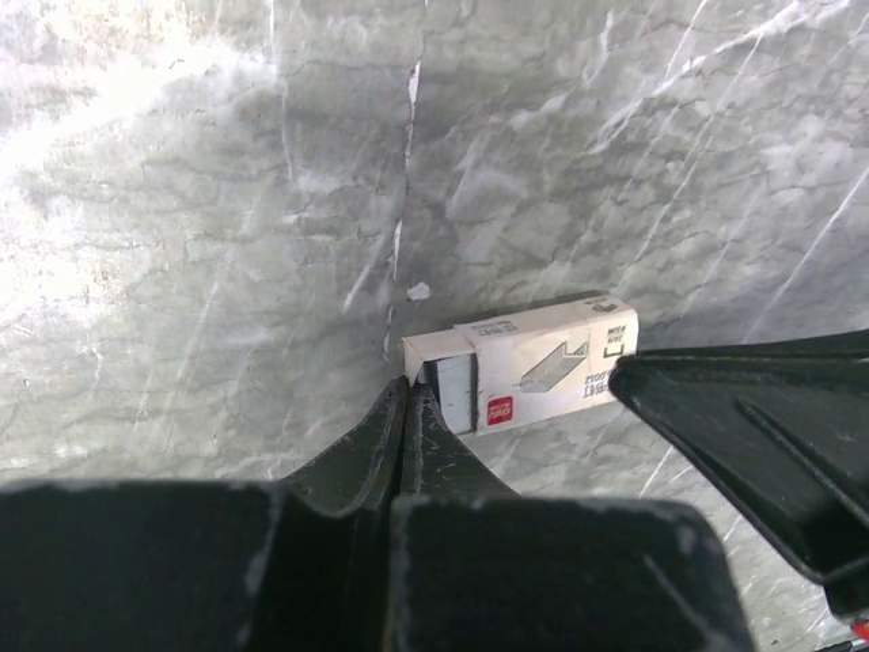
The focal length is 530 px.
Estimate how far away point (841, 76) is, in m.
0.179
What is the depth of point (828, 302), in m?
0.224
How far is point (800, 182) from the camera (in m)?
0.192
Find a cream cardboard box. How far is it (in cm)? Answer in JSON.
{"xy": [503, 372], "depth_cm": 15.2}
